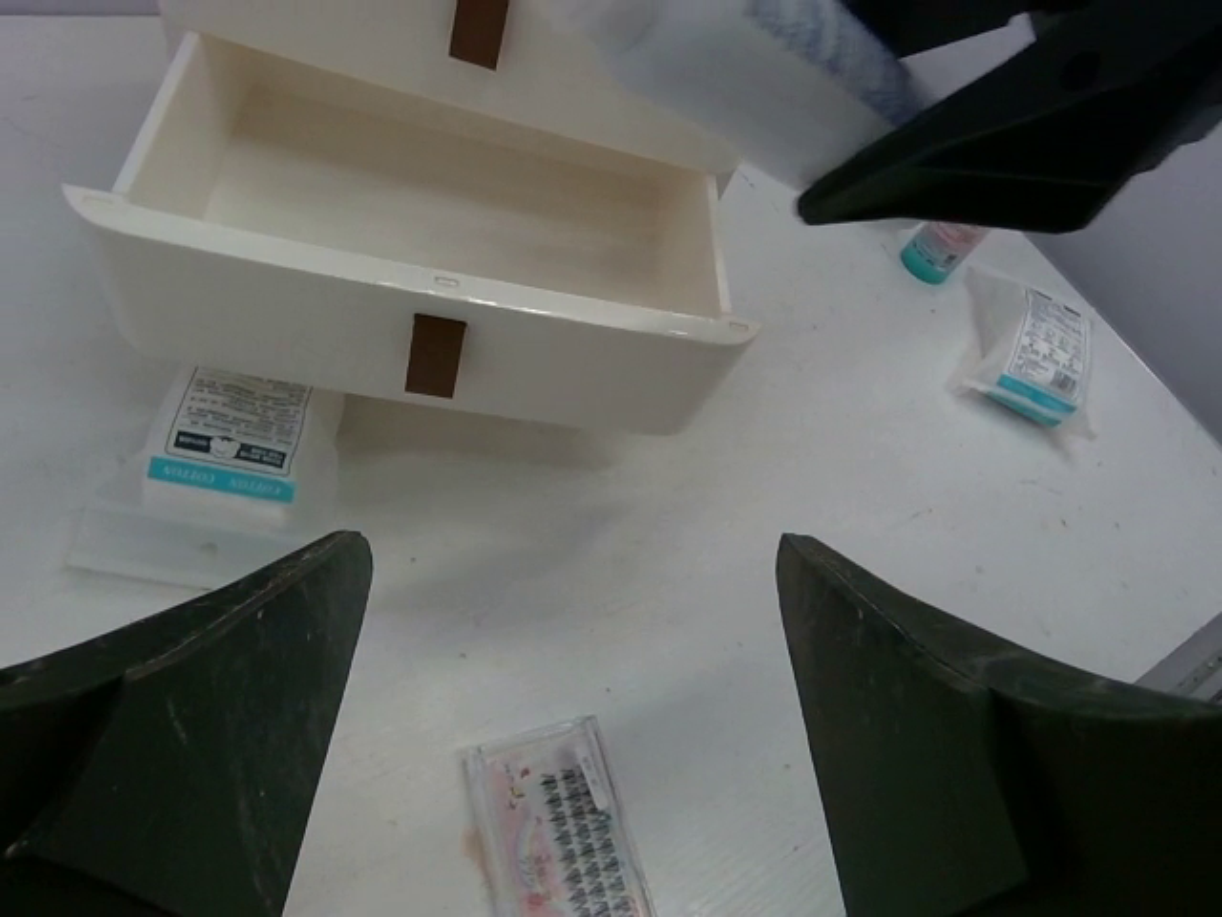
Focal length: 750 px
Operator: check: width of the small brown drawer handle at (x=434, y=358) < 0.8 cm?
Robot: No.
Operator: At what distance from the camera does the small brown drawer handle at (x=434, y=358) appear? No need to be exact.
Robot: 30 cm or so.
